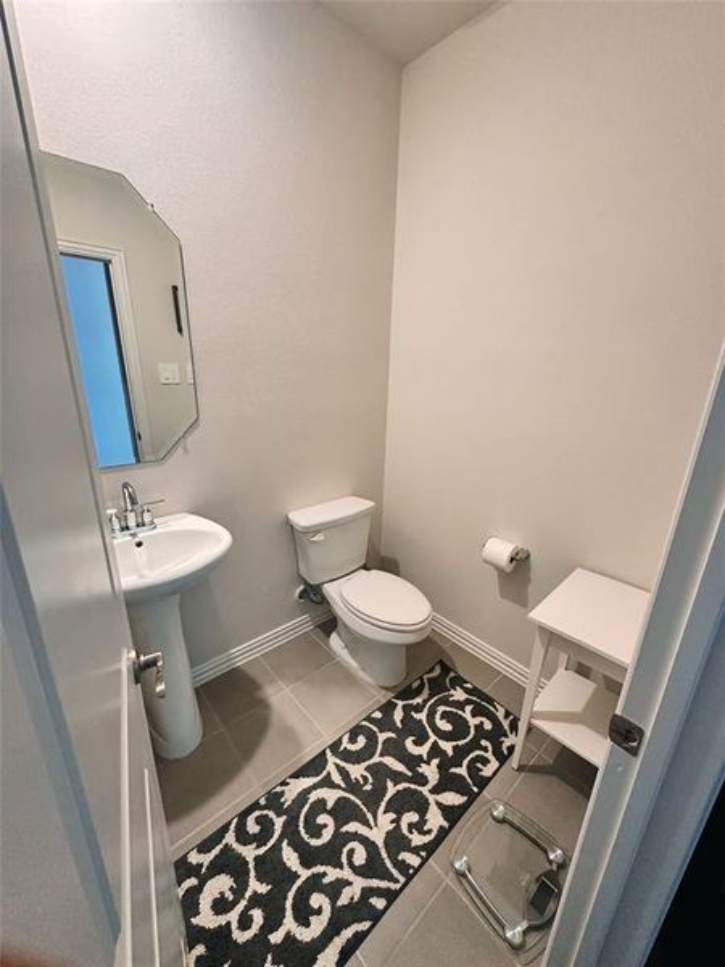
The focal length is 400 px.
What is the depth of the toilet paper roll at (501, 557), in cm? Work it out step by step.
Edge pixels: (481, 549), (516, 563)
True span ≈ 15.6 cm
Apparent span = √((516 - 481)² + (563 - 549)²) = 38 px
Depth = focal length · true span / apparent span = 400 · 15.6 / 38 = 164.2 cm
